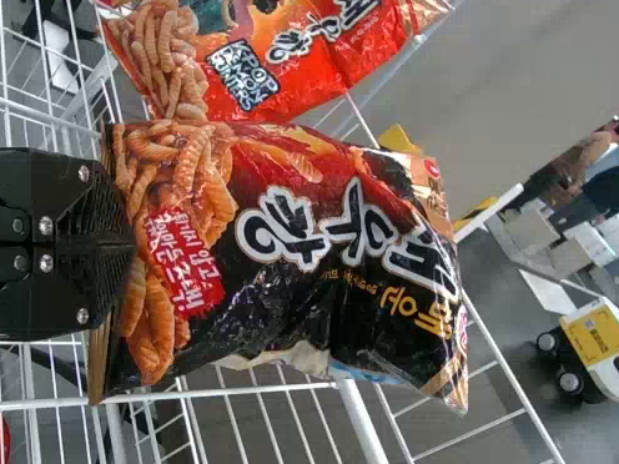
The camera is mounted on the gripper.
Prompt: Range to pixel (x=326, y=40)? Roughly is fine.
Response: 34 cm from the camera.

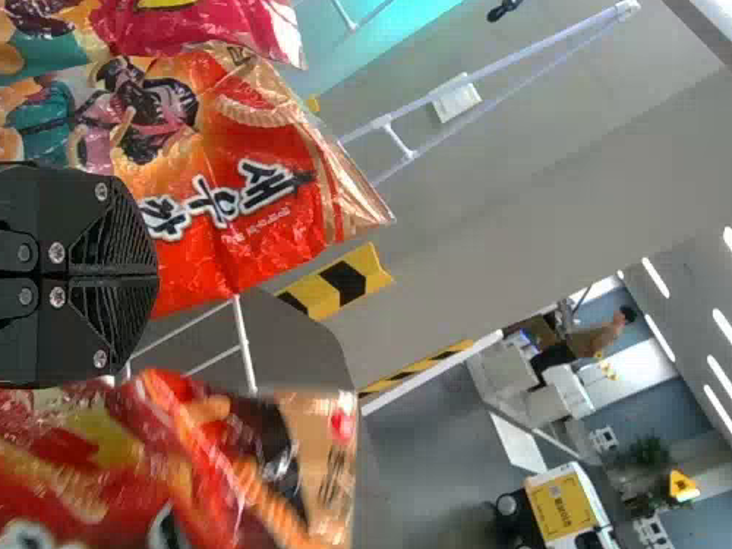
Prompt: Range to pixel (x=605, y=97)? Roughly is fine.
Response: 136 cm from the camera.

